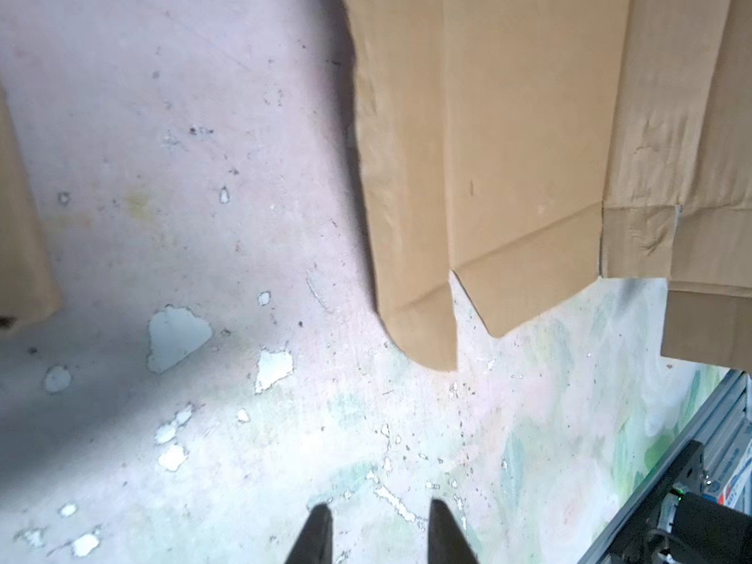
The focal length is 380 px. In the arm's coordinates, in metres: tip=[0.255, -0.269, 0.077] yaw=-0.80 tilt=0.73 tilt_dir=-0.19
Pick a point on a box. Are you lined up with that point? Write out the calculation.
Box: at (617, 88)
Where the gripper would land if lowered straight down: (269, 429)
Gap right in the picture ≈ 0.237 m
Gap up in the picture ≈ 0.170 m
Picture right, in the arm's axes = (cos(yaw), sin(yaw)) = (cos(-0.80), sin(-0.80)) = (0.697, -0.717)
Picture up, in the arm's axes = (-sin(yaw), cos(yaw)) = (0.717, 0.697)
Move = gap right × picture right + gap up × picture up = 0.237 × (0.697, -0.717) + 0.170 × (0.717, 0.697) = (0.287, -0.051) m
New position = tip + move = (0.255, -0.269) + (0.287, -0.051) = (0.542, -0.320) m
Distance to move = √(0.287² + (-0.051)²) = 0.291 m
Lined up (within 0.02 m)? 0.291 ≥ 0.02, so no
